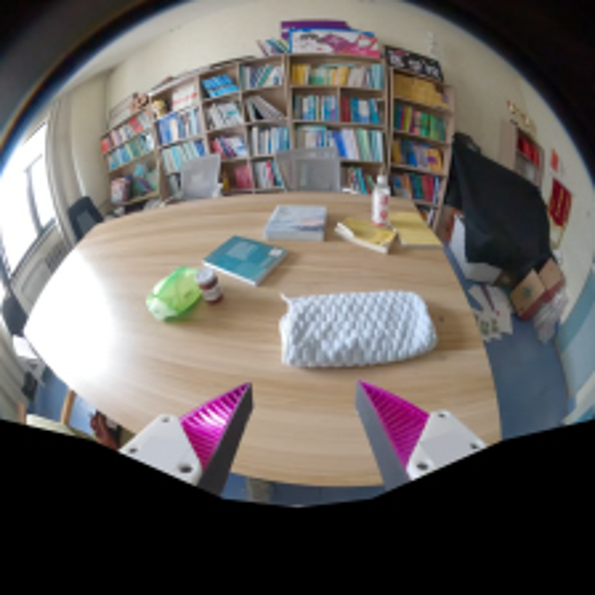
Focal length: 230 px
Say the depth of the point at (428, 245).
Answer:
75.7 cm
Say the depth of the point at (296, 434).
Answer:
38.1 cm
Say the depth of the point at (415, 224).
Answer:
85.4 cm
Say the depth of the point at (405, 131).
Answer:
144.3 cm
